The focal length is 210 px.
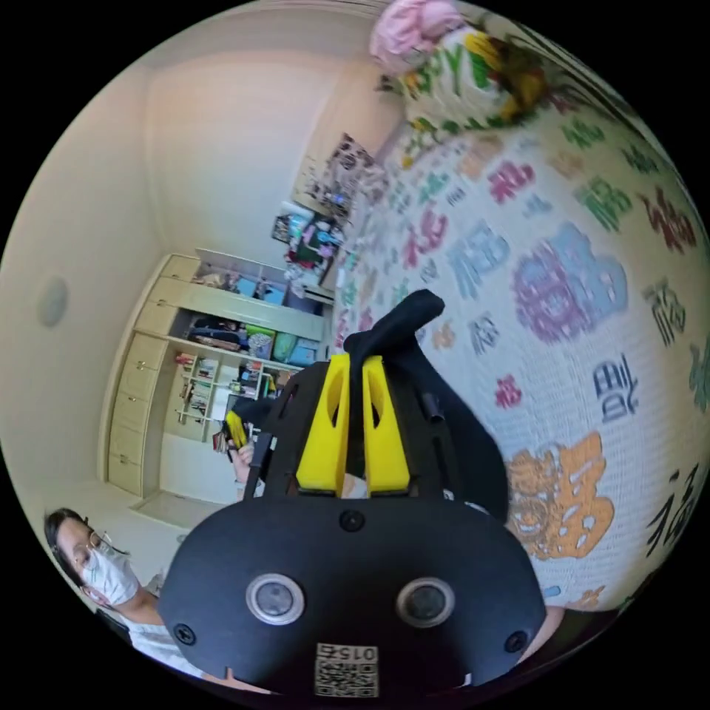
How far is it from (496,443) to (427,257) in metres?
0.48

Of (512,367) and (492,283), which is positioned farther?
(492,283)

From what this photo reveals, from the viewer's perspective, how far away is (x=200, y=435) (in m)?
2.46

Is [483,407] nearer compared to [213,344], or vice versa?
[483,407]

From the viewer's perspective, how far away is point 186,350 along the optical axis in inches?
100.55

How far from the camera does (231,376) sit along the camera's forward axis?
281.5 cm

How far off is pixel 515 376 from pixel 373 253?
0.88 metres

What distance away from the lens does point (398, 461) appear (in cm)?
6.4

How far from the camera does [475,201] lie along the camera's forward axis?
0.36m

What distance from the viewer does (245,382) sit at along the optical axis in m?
2.68

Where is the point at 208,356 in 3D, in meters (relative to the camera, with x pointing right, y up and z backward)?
(-2.133, 0.056, -2.660)

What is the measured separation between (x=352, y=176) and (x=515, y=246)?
1515 mm

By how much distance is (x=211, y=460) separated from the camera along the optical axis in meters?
2.40

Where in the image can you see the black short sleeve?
(451, 436)

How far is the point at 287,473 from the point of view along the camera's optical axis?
0.199 feet

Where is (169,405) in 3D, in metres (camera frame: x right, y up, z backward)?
(-2.799, -0.687, -2.405)

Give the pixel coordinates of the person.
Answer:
[96,569]

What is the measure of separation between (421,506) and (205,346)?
3.13 metres
